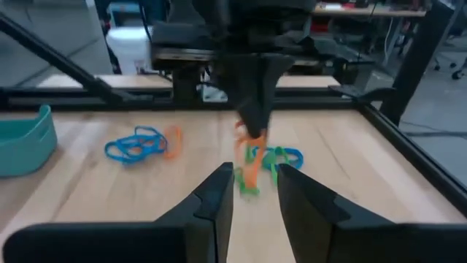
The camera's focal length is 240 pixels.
Query: What distance lies between the teal basket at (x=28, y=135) and the tips of the gripper in centimetres?
Result: 33.1 centimetres.
